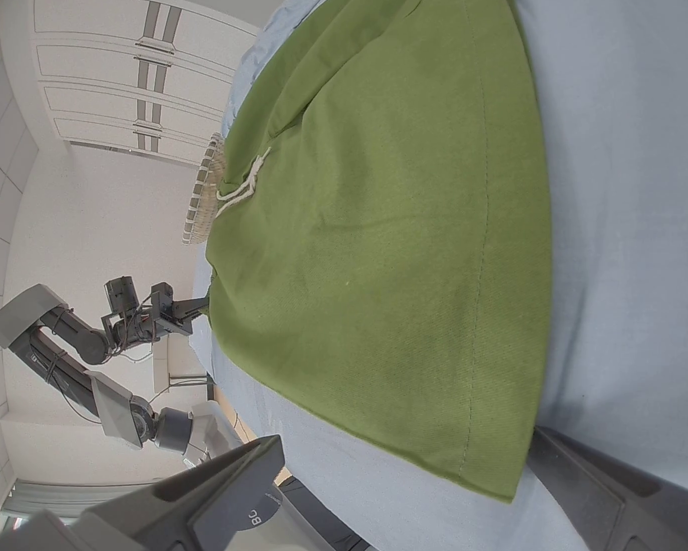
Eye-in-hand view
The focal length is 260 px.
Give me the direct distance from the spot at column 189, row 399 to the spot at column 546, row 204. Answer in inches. Just about 152.5 inches.
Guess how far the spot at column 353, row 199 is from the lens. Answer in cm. The spot at column 353, row 199 sits about 14.4 centimeters away.
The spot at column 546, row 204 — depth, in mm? Estimated at 62 millimeters.
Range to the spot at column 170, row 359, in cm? Roughly 288.0 centimeters.
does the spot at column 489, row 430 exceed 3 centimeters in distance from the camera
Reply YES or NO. YES
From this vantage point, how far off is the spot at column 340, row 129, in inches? 6.6 inches from the camera.
